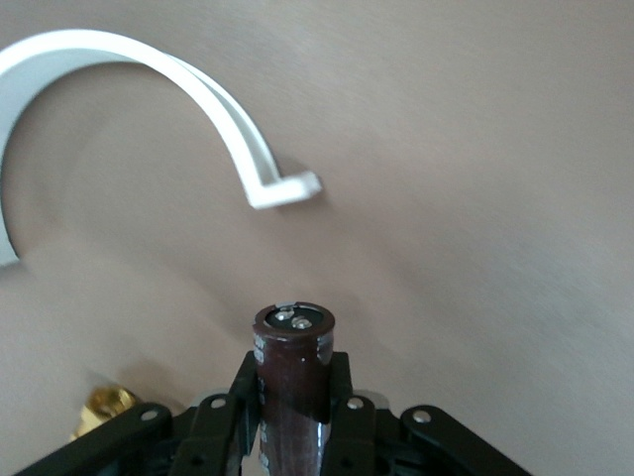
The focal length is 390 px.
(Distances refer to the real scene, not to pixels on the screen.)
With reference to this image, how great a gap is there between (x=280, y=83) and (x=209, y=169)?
2.08 inches

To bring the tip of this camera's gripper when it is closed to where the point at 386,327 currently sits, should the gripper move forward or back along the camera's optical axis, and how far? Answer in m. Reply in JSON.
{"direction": "forward", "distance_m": 0.033}

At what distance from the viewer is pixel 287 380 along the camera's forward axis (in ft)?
0.438

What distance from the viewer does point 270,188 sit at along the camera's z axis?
0.161 m

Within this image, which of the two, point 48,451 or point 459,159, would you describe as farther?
point 48,451

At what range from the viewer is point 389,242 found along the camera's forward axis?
186 mm

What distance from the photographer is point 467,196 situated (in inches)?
6.93

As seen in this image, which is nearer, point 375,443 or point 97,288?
point 375,443

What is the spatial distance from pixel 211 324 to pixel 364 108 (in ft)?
0.446

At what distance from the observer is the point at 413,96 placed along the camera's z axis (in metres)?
0.168

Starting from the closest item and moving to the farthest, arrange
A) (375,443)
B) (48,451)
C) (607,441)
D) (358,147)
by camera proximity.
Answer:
(375,443)
(358,147)
(607,441)
(48,451)

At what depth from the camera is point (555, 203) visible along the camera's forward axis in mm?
172

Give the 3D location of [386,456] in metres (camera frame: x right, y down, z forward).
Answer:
(0.019, 0.060, 0.107)

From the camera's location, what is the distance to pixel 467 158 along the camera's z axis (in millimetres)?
172

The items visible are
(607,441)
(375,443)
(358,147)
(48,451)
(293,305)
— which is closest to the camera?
(375,443)

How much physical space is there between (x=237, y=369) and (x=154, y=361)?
0.163ft

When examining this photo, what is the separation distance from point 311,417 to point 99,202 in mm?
153

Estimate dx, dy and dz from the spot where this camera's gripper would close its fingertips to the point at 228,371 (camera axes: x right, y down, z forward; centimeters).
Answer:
(-4.1, 1.0, 5.1)

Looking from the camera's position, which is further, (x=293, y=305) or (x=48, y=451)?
(x=48, y=451)

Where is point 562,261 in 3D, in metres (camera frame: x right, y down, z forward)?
(0.113, 0.009, 0.178)

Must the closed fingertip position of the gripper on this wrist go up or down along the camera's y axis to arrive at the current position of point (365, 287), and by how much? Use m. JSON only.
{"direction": "up", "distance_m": 0.040}

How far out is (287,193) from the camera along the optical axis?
161mm

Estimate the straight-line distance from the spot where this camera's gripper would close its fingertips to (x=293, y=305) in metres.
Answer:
0.038

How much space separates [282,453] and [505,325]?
12.2 centimetres

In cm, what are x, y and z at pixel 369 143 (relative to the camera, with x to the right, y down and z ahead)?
(2.3, -4.5, 17.5)

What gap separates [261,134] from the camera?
17.9 cm

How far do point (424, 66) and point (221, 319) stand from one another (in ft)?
0.521
